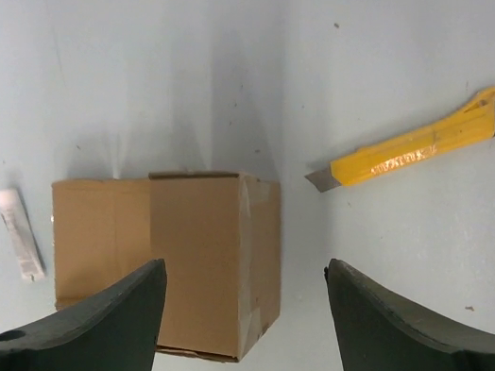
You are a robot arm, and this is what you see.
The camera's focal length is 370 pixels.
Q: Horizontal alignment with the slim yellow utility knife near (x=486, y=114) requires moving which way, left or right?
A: Right
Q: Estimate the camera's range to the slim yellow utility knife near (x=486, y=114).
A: ~24.7 centimeters
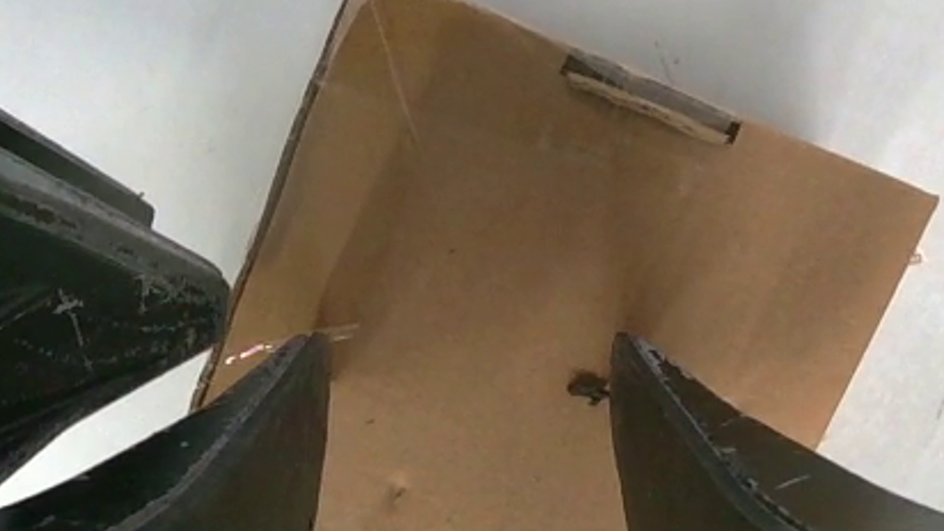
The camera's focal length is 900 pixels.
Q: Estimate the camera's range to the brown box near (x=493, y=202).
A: ~14.7 centimeters
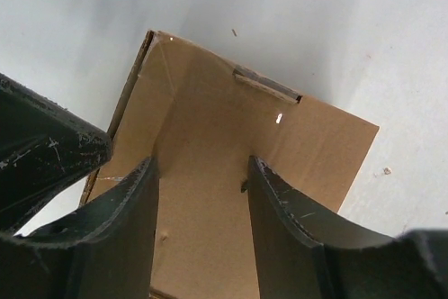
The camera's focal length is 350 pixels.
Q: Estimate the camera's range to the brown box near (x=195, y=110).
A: ~14.5 centimeters
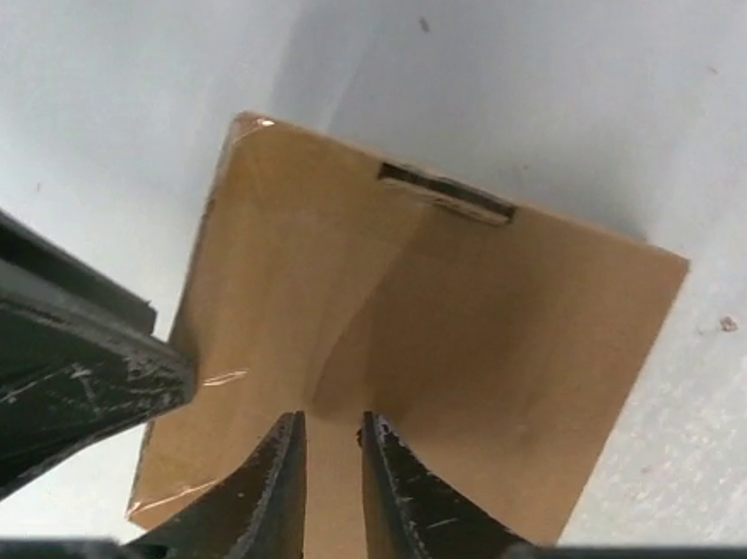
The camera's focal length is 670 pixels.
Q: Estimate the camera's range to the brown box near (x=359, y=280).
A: ~14.7 centimeters
